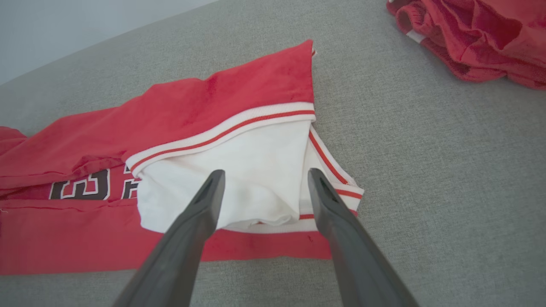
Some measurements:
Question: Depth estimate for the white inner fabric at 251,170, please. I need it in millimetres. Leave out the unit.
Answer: 159

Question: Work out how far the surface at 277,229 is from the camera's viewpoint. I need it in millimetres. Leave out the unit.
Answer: 154

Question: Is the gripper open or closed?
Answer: The gripper is open.

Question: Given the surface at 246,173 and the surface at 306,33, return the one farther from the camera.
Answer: surface at 306,33

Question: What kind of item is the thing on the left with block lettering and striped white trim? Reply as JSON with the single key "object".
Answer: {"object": "garment"}

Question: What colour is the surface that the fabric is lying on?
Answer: The surface is grey.

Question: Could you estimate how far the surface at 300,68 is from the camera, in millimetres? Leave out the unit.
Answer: 167

